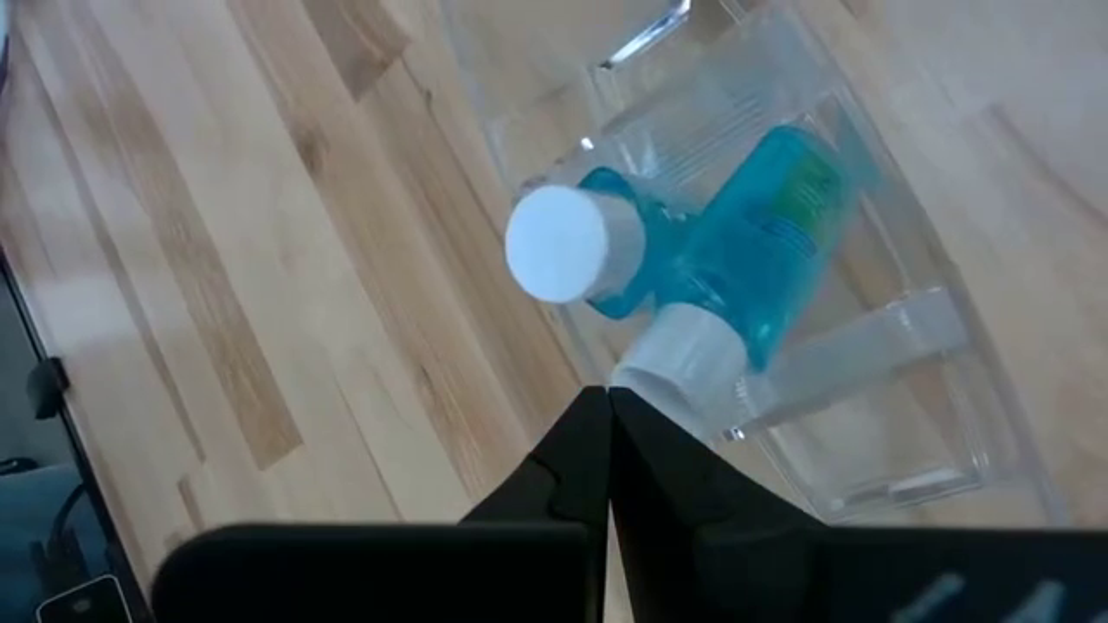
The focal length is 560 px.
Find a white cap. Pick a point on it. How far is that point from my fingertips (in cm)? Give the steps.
Where the fingertips would meet: at (608, 410), depth ≈ 10.9 cm
White cap: at (575, 239), depth ≈ 10.6 cm
Forward = object depth − fingertip depth = 10.6 − 10.9 = -0.3 cm
Right of the fingertips ≈ -0.6 cm
Down from the fingertips ≈ -3.2 cm
Total distance = √(forward² + right² + down²) = √((-0.3)² + (-0.6)² + (-3.2)²) = 3.3 cm
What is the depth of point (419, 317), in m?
0.251
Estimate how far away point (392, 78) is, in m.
0.242
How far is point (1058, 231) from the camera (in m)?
0.146
